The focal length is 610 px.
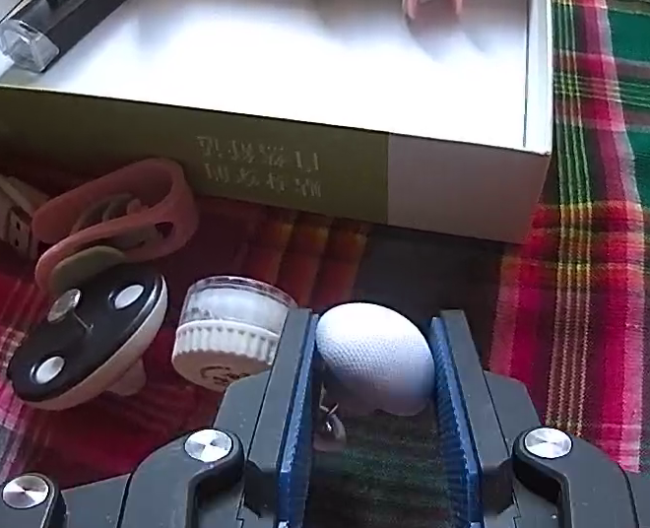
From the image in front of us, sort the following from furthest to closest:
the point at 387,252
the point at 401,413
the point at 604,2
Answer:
the point at 604,2 > the point at 387,252 > the point at 401,413

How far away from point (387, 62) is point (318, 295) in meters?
0.093

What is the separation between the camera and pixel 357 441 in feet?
0.439

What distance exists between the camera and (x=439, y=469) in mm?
128

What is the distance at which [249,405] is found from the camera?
9.5 centimetres

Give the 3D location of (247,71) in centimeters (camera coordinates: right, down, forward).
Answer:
(-2.8, -6.7, 20.5)

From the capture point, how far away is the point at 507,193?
0.463 ft

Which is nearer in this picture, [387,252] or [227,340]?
[227,340]

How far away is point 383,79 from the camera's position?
19.6cm

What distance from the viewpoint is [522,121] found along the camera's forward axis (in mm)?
180

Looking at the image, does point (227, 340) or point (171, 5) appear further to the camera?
point (171, 5)

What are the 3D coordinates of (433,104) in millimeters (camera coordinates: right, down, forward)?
(35, -51, 188)

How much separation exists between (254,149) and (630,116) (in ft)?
0.413

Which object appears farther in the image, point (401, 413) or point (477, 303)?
point (477, 303)

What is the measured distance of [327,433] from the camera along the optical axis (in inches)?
5.09

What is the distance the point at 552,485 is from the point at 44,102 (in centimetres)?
15.9

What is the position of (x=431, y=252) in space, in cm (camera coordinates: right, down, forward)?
(2.8, -0.3, 15.9)

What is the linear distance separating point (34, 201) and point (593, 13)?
0.220 m

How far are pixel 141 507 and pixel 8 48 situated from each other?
21.5 cm

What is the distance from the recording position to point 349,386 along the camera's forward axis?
11.2 cm

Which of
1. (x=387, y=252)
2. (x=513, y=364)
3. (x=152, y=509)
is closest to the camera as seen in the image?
(x=152, y=509)

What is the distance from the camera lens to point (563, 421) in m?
0.131
